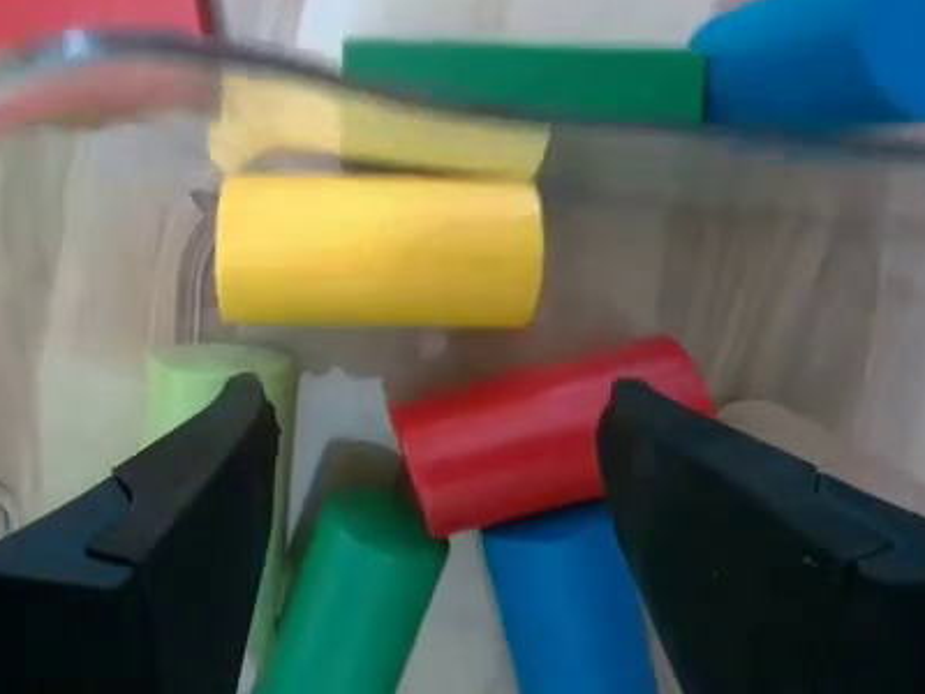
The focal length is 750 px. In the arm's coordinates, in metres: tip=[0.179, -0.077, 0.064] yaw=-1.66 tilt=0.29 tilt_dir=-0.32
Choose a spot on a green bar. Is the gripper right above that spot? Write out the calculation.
Green bar: pixel (371, 565)
Spot straight below the gripper: (393, 354)
Offset right in the image ≈ -0.008 m
Offset up in the image ≈ -0.036 m
Image right, in the arm's axes = (cos(yaw), sin(yaw)) = (cos(-1.66), sin(-1.66)) = (-0.089, -0.996)
Image up, in the arm's axes = (-sin(yaw), cos(yaw)) = (0.996, -0.089)
Move = offset right · image right + offset up · image up = -0.008 · (-0.089, -0.996) + (-0.036) · (0.996, -0.089) = (-0.035, 0.011) m
Goal = tip + move = (0.179, -0.077) + (-0.035, 0.011) = (0.144, -0.066) m
Length of the move = √((-0.035)² + 0.011²) = 0.037 m
Lined up (within 0.02 m)? 0.037 ≥ 0.02, so no
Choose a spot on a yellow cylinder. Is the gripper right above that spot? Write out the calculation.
Yellow cylinder: pixel (345, 248)
Spot straight below the gripper: (393, 354)
Offset right in the image ≈ -0.012 m
Offset up in the image ≈ 0.024 m
Image right, in the arm's axes = (cos(yaw), sin(yaw)) = (cos(-1.66), sin(-1.66)) = (-0.089, -0.996)
Image up, in the arm's axes = (-sin(yaw), cos(yaw)) = (0.996, -0.089)
Move = offset right · image right + offset up · image up = -0.012 · (-0.089, -0.996) + 0.024 · (0.996, -0.089) = (0.025, 0.010) m
Goal = tip + move = (0.179, -0.077) + (0.025, 0.010) = (0.204, -0.067) m
Length of the move = √(0.025² + 0.010²) = 0.027 m
Lined up (within 0.02 m)? 0.027 ≥ 0.02, so no
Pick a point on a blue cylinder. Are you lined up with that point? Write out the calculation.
Blue cylinder: pixel (900, 38)
Spot straight below the gripper: (393, 354)
Offset right in the image ≈ 0.065 m
Offset up in the image ≈ 0.054 m
Image right, in the arm's axes = (cos(yaw), sin(yaw)) = (cos(-1.66), sin(-1.66)) = (-0.089, -0.996)
Image up, in the arm's axes = (-sin(yaw), cos(yaw)) = (0.996, -0.089)
Move = offset right · image right + offset up · image up = 0.065 · (-0.089, -0.996) + 0.054 · (0.996, -0.089) = (0.048, -0.070) m
Goal = tip + move = (0.179, -0.077) + (0.048, -0.070) = (0.227, -0.147) m
Length of the move = √(0.048² + (-0.070)²) = 0.085 m
Lined up (within 0.02 m)? 0.085 ≥ 0.02, so no
